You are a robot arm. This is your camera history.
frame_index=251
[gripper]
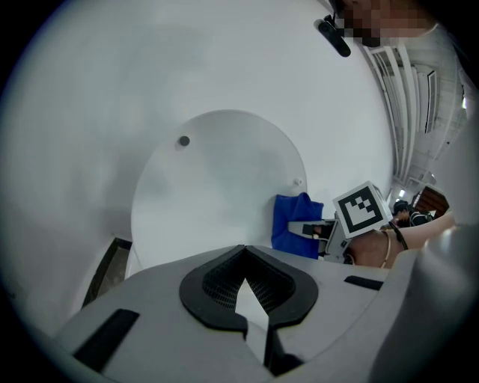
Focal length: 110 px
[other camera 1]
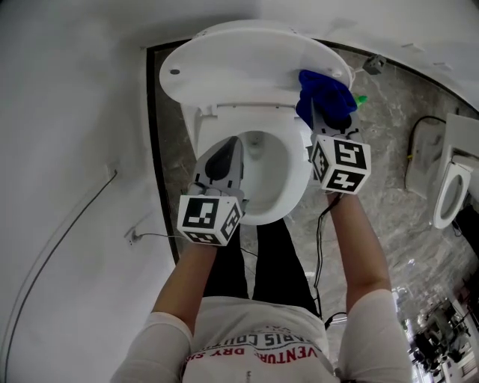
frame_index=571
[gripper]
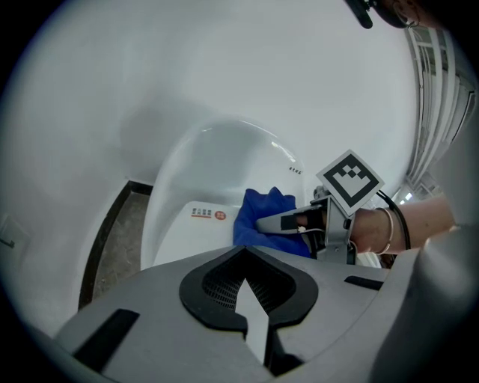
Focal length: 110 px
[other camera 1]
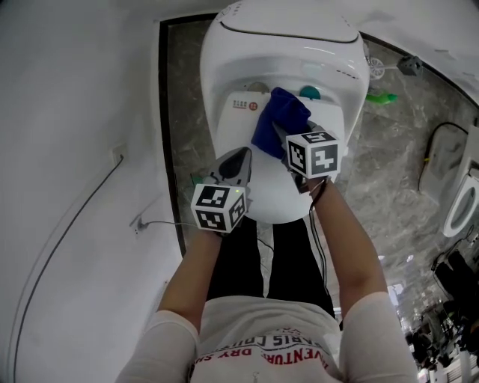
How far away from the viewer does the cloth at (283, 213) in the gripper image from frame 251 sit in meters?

0.253 metres

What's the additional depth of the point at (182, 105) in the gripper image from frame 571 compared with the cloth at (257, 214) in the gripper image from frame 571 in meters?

0.172 metres

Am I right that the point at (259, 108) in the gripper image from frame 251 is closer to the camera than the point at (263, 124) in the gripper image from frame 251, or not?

no

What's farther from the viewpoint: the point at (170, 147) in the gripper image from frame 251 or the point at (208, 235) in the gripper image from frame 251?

the point at (208, 235) in the gripper image from frame 251

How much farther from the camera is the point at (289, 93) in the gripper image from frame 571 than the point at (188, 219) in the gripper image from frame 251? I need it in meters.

0.191 metres

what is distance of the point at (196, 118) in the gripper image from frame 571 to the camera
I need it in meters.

0.411 metres

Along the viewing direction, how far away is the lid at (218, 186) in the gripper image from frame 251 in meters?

0.213 metres

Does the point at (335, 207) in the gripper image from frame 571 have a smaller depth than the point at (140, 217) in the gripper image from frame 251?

yes

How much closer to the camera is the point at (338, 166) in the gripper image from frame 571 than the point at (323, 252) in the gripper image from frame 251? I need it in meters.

0.061 metres

